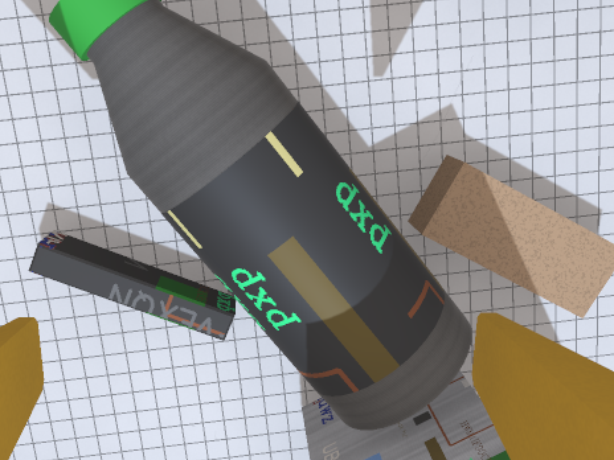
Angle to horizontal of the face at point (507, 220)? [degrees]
0

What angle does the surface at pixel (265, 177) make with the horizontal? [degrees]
15

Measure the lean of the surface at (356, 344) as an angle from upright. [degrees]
84

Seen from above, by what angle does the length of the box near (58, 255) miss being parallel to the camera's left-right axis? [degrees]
23

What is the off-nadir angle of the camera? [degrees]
16

